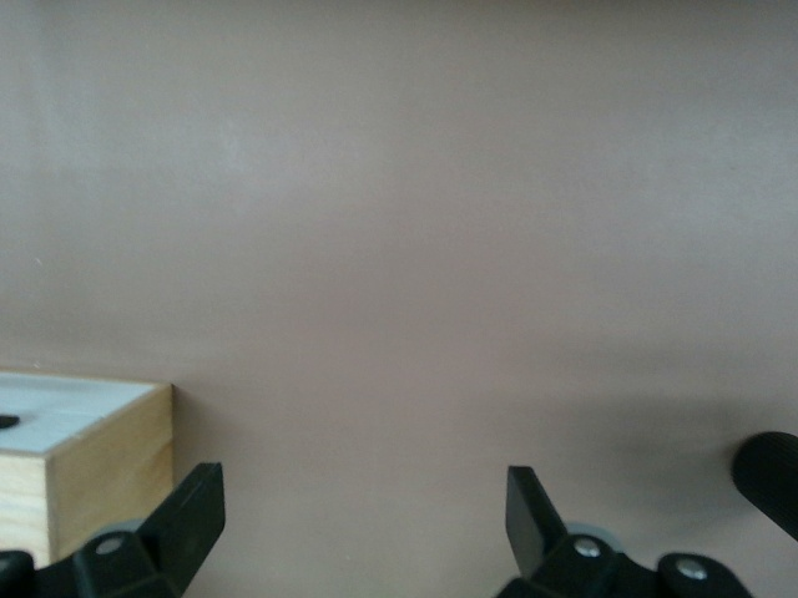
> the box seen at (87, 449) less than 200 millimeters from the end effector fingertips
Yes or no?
no
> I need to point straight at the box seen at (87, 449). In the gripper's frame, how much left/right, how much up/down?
290 millimeters to the left and 117 millimeters down
